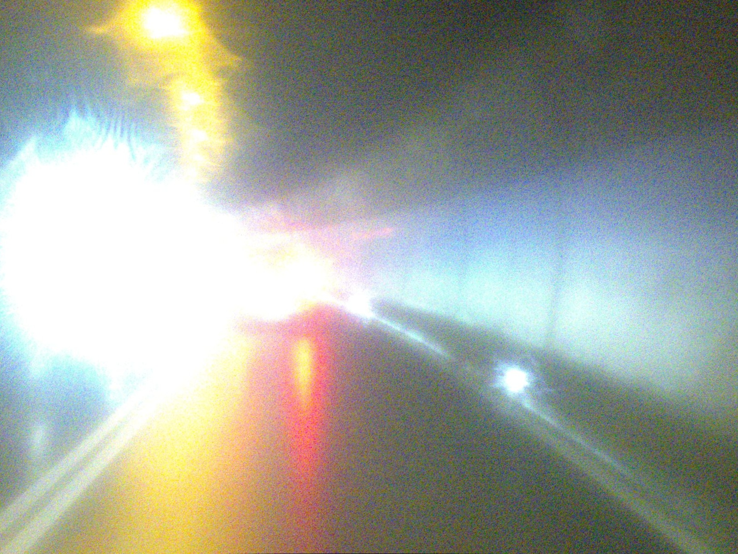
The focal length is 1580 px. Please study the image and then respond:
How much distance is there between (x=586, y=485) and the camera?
34.3 ft

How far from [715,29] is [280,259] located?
18.2 metres

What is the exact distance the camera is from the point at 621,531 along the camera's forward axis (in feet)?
29.1

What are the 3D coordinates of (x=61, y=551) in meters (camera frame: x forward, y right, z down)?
(8.54, -1.66, 1.47)

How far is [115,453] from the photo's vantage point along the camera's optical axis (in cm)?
1203

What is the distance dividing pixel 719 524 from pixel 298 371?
22.6m

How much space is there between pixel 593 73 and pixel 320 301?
1254cm

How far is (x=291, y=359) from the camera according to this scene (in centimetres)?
3065

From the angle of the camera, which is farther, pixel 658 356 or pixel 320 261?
pixel 320 261

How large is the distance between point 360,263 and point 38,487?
69.2 ft

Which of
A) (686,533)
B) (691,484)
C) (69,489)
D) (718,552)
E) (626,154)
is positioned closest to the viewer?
(718,552)

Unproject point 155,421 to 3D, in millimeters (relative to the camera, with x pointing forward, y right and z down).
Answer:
(13832, -1875, 1260)

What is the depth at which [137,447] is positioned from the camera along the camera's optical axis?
1225 cm

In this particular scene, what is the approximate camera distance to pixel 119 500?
9.96 meters

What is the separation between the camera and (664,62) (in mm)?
15999

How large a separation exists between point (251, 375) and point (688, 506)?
73.0 ft

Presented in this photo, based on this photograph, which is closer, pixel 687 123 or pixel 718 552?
pixel 718 552

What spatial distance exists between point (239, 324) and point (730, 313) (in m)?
18.1

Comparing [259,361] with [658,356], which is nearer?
[658,356]

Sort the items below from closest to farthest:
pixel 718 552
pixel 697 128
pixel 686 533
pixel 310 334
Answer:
1. pixel 718 552
2. pixel 686 533
3. pixel 697 128
4. pixel 310 334

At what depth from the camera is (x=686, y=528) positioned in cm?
856

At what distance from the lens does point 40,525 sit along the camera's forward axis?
857cm

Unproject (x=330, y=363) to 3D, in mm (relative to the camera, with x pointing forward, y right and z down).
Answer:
(30580, -749, 1656)
